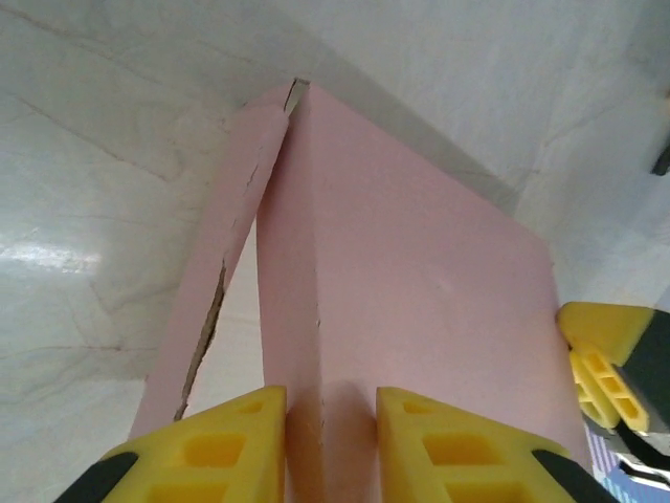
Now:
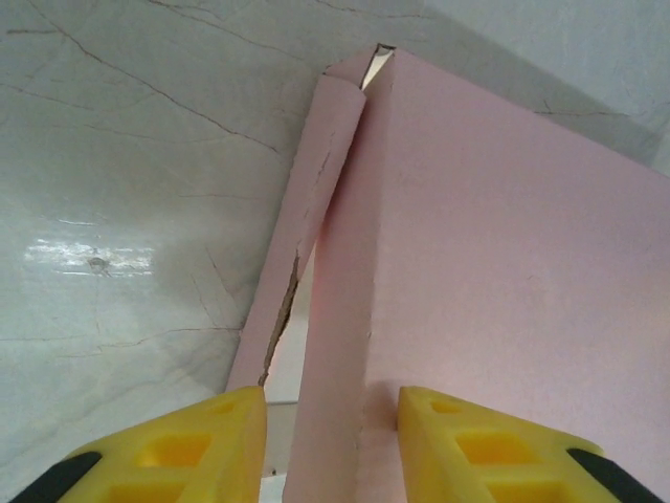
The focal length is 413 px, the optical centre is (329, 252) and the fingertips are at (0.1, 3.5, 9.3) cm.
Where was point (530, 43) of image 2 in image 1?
[414, 104]
